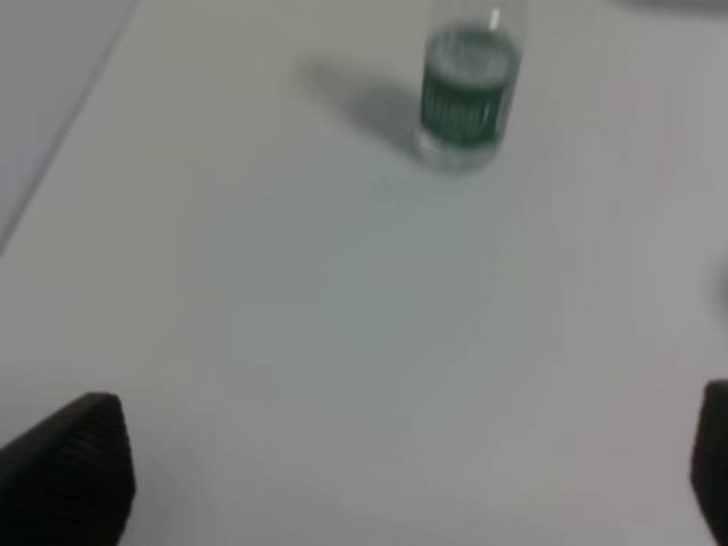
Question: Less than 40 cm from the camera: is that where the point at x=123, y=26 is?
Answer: No.

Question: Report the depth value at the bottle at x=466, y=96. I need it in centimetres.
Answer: 40.0 cm.

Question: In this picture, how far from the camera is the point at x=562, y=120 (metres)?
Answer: 0.497 m.

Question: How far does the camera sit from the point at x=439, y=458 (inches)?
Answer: 13.2 in.

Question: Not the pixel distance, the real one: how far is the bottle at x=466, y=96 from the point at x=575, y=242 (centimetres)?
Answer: 11.2 cm.

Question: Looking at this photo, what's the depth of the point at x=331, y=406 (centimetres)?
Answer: 35.2 cm.

